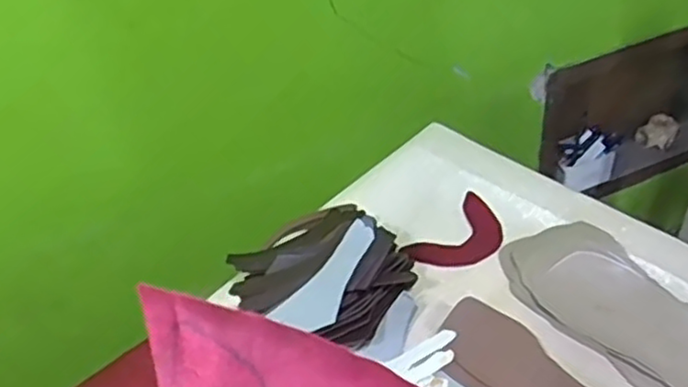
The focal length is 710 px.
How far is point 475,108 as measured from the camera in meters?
1.325

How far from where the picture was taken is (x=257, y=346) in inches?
8.70

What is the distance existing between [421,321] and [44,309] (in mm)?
736

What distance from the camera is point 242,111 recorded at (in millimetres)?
1275

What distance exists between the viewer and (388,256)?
2.531ft

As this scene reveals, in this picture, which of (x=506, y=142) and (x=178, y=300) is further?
(x=506, y=142)

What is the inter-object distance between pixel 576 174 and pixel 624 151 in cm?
11.3

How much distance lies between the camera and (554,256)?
0.786 metres

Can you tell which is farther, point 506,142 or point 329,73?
point 506,142

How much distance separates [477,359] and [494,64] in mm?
715

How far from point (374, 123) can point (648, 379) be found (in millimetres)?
739

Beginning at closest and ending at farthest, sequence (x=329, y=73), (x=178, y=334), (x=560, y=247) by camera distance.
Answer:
(x=178, y=334)
(x=560, y=247)
(x=329, y=73)

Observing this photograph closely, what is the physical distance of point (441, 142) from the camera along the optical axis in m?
0.978

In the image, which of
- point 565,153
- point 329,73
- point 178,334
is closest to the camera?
point 178,334

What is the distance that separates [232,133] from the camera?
128.5cm

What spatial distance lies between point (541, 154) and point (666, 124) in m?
0.365

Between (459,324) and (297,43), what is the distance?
628 mm

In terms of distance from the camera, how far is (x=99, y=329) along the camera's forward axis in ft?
4.198

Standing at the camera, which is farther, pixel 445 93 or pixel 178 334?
pixel 445 93

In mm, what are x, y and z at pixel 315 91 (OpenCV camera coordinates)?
(-45, -172, 1264)

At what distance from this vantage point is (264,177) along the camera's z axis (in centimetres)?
133.2

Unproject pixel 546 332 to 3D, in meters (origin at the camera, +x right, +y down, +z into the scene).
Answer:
(0.218, 0.148, 0.737)

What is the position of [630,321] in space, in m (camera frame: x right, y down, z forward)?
(0.306, 0.135, 0.724)
